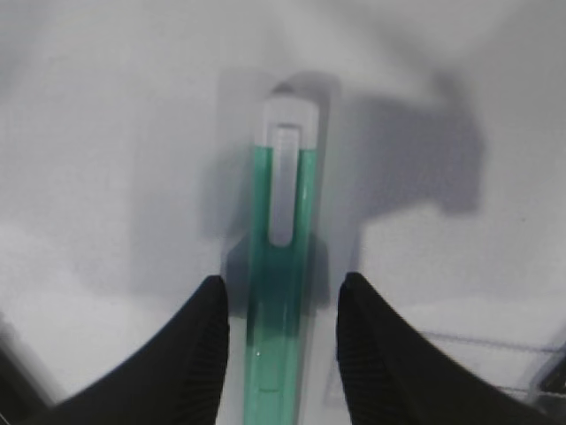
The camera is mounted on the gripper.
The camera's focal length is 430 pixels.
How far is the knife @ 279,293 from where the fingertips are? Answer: 0.7 cm
